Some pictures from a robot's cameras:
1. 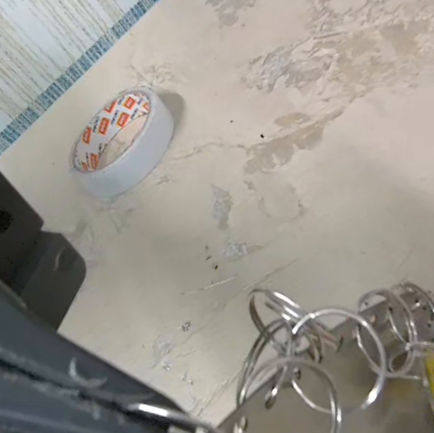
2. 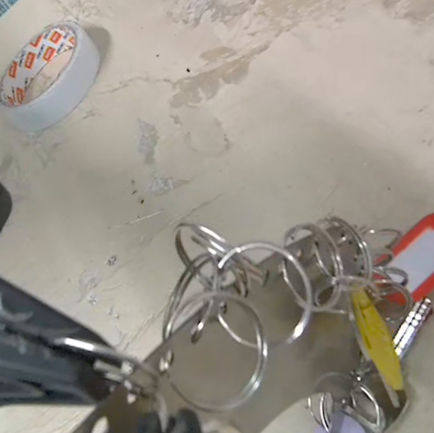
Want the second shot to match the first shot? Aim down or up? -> up
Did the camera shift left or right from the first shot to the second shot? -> right
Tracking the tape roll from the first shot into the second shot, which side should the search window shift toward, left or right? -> left
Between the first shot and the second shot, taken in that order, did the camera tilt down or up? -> down
